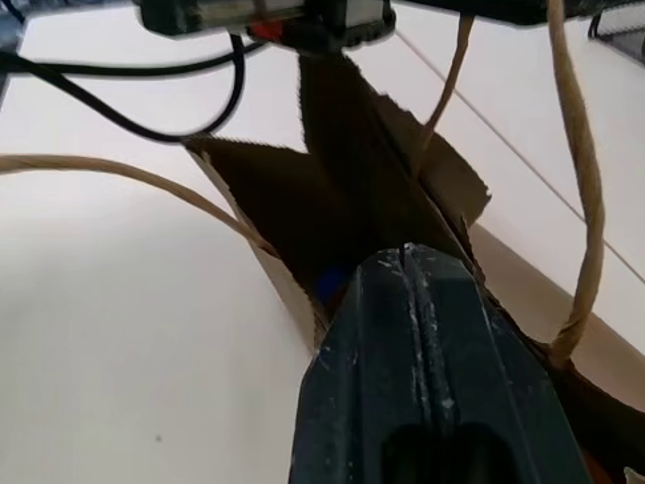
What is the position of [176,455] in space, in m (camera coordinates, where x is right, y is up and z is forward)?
(-0.063, -0.092, 0.231)

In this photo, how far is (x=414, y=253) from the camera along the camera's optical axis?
8.4 cm

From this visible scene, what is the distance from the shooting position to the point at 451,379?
6.1 cm

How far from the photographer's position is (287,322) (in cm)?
27.5

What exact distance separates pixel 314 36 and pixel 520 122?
0.326 meters

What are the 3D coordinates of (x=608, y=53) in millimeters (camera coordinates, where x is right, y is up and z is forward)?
(288, 190, 500)

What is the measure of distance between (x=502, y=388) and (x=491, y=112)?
1.317 ft

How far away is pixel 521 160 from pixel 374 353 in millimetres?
352

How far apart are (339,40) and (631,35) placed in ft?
1.707

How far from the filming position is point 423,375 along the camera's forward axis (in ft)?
0.204

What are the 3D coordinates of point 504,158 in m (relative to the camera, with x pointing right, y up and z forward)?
(0.135, 0.062, 0.378)

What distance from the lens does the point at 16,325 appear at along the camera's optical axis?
0.941 feet

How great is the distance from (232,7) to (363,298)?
0.077 meters

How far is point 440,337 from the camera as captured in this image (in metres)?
0.065

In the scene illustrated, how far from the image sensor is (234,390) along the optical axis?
251 millimetres

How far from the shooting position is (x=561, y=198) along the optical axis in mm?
346

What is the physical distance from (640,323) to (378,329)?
264 millimetres

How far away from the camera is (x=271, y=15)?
12.4cm
